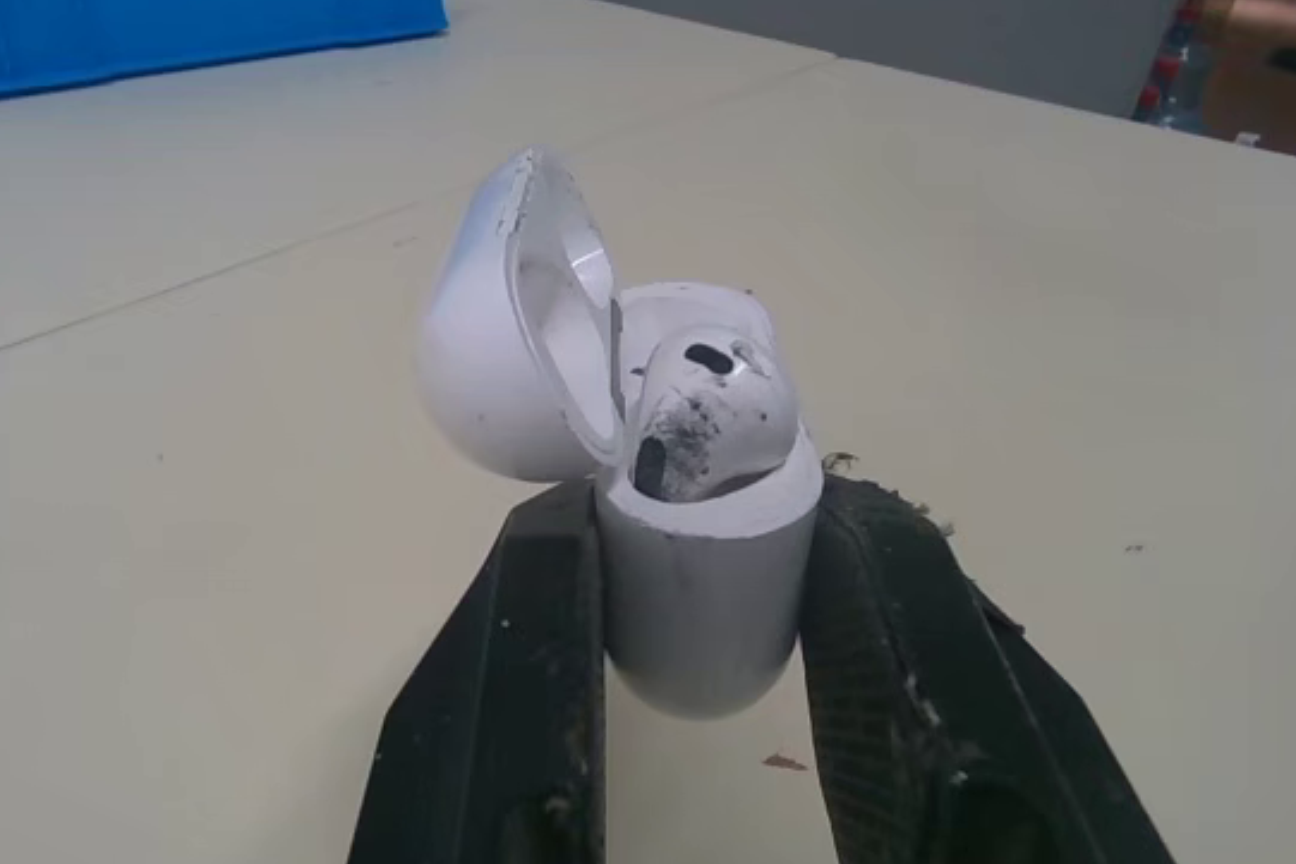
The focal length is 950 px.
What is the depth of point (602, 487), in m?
0.078
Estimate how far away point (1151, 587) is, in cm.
20.1
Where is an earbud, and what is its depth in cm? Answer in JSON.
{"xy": [715, 412], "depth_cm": 7.5}
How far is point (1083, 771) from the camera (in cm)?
6.1
